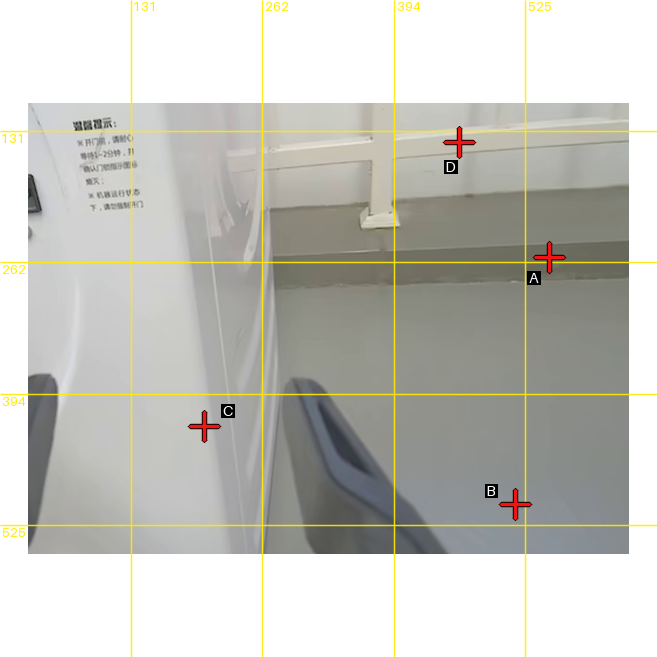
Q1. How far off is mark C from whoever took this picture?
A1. approx. 34.9 cm

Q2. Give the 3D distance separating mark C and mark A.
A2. approx. 83.0 cm

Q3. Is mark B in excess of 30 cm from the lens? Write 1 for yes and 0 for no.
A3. 1

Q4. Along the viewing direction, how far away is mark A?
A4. approx. 104.5 cm

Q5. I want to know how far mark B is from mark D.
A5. approx. 60.9 cm

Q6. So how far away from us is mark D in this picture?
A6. approx. 103.9 cm

